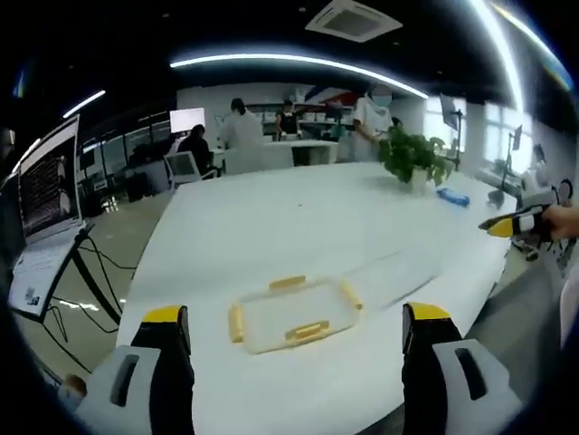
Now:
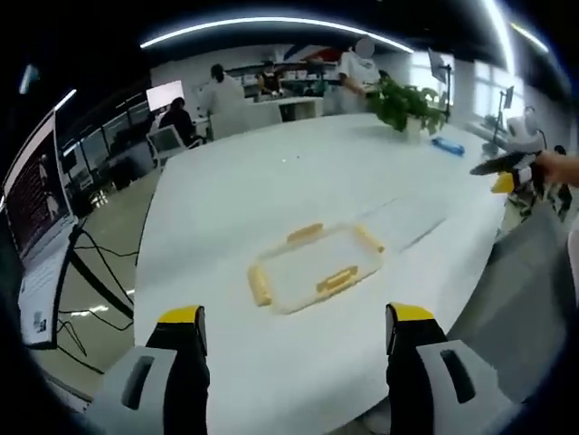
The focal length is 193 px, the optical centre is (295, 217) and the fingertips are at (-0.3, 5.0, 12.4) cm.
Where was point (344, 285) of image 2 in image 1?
[314, 336]
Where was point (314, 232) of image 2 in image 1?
[296, 283]
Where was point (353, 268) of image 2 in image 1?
[324, 322]
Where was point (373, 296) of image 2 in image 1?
[342, 352]
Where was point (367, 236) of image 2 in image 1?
[347, 293]
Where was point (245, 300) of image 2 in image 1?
[222, 334]
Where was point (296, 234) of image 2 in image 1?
[278, 283]
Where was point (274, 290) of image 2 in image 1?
[248, 331]
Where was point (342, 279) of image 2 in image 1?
[311, 331]
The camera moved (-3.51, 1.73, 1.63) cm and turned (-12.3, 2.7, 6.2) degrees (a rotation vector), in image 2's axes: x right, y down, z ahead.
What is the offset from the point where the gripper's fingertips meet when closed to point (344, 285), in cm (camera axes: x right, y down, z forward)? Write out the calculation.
Same point in image 1: (314, 336)
Lens distortion: noticeable, but triangulation still works here
Without the rotation = (314, 336) rotated by (12.3, -2.7, -6.2) degrees = (313, 283)
Parallax in x = 313 − 344 = -31 px
Pixels from centre = 313 − 295 = 18 px
Depth = (focal length × move right − pixels from centre × move ahead) / parallax = (193 × (-3.51) − 18 × 1.63) / (-31) = (-677.43 − 29.34) / (-31) = -706.77 / (-31) = 22.8 cm
Right of the camera ≈ 6.2 cm
Down from the camera ≈ 8.5 cm
Offset = (right, down, depth) − fingertips = (6.2, 8.5, 22.8) − (-0.3, 5.0, 12.4) = (6.5, 3.5, 10.4) cm
If I closed now, would that point be between the fingertips? no
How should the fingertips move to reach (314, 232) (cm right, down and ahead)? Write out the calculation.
Same point in image 1: (296, 283)
Lens distortion: small
Without the rotation = (296, 283) rotated by (12.3, -2.7, -6.2) degrees = (292, 239)
Parallax in x = 292 − 314 = -22 px
Pixels from centre = 292 − 295 = -3 px
Depth = (focal length × move right − pixels from centre × move ahead) / parallax = (193 × (-3.51) − (-3) × 1.63) / (-22) = (-677.43 − (-4.89)) / (-22) = -672.54 / (-22) = 30.6 cm
Right of the camera = (x − centre x) × depth / focal length = (314 − 295) × 30.6 / 193 = 3.0 cm
Down from the camera = (y − centre y) × depth / focal length = (232 − 217) × 30.6 / 193 = 2.4 cm
Offset = (right, down, depth) − fingertips = (3.0, 2.4, 30.6) − (-0.3, 5.0, 12.4) = (3.3, -2.6, 18.2) cm
If I closed now, would that point be between the fingertips? no
